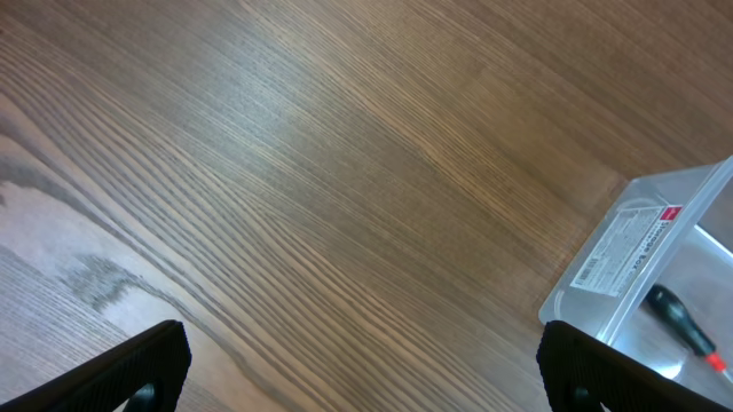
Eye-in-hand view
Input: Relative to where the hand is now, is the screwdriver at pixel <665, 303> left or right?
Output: right
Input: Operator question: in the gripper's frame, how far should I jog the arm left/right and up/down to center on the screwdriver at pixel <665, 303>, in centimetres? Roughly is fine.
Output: right 27 centimetres, then down 15 centimetres
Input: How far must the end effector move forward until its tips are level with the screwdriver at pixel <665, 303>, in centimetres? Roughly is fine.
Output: roughly 19 centimetres
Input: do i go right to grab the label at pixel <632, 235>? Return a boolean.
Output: true
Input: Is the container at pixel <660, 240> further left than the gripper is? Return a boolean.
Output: false
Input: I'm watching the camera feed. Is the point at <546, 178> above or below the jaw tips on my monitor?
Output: above
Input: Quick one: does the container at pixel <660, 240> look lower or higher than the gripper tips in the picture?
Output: higher
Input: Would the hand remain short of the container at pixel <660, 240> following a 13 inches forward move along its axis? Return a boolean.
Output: false
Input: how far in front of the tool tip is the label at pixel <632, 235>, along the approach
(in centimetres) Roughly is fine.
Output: roughly 17 centimetres
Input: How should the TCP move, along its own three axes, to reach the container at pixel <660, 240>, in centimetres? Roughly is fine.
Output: right 19 centimetres, then down 5 centimetres, then forward 14 centimetres
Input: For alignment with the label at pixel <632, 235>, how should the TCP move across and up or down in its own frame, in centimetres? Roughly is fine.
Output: right 20 centimetres, then down 7 centimetres
